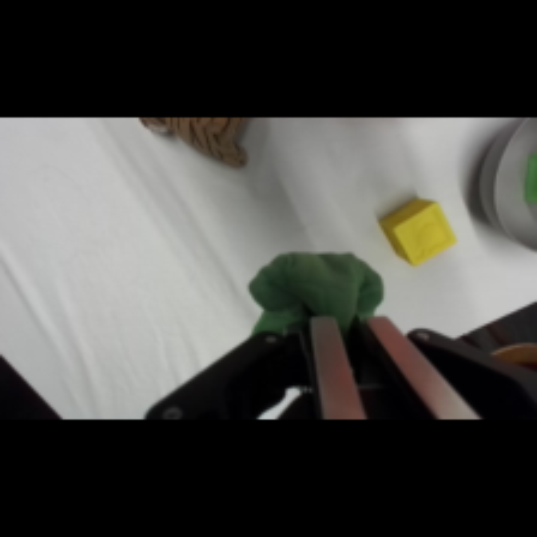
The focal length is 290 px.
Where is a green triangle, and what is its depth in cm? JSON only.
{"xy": [317, 291], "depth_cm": 13.8}
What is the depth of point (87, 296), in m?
0.42
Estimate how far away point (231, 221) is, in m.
0.39
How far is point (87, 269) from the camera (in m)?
0.41
